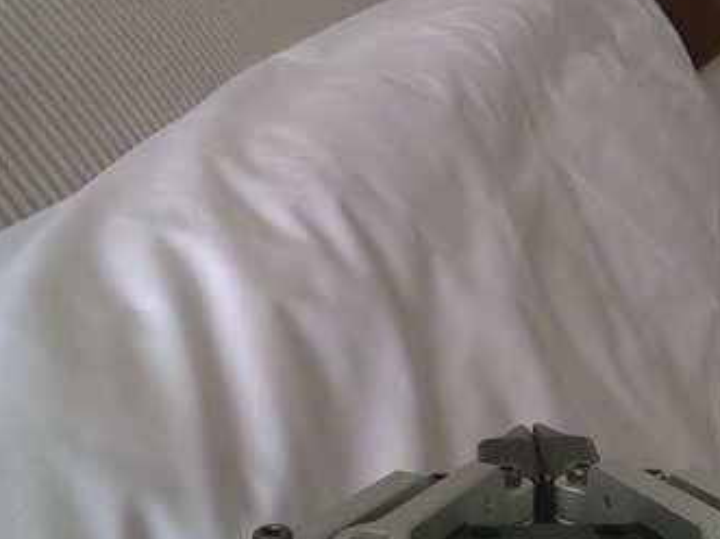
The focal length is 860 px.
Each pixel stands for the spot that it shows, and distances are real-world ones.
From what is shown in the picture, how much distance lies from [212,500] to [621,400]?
277mm

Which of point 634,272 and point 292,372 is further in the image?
point 634,272

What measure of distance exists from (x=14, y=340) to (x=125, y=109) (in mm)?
362

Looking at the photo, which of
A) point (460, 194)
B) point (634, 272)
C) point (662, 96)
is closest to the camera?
point (460, 194)

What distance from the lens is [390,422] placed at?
31.3 centimetres

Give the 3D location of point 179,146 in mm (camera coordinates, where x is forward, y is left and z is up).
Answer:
(421, 84, 58)

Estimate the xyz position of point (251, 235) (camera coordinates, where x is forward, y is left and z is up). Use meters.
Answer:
(0.338, 0.040, 0.013)

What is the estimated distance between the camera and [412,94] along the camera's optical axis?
51.7 centimetres

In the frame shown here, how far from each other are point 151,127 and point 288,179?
10.03 inches

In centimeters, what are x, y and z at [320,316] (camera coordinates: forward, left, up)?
(32.1, 1.3, -1.7)

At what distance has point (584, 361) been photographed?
17.74 inches

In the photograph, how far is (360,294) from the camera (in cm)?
34.3

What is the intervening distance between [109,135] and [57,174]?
0.06m

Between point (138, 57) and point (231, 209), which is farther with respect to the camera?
point (138, 57)

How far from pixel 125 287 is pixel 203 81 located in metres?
0.41

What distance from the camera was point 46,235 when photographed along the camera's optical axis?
0.32 meters

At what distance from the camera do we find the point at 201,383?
0.27 m

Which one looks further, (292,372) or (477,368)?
(477,368)

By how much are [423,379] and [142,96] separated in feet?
1.17

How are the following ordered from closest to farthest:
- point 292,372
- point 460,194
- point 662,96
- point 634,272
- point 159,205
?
1. point 292,372
2. point 159,205
3. point 460,194
4. point 634,272
5. point 662,96

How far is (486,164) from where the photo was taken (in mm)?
502

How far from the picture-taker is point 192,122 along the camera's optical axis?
46.8 cm

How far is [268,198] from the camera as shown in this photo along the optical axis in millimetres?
364
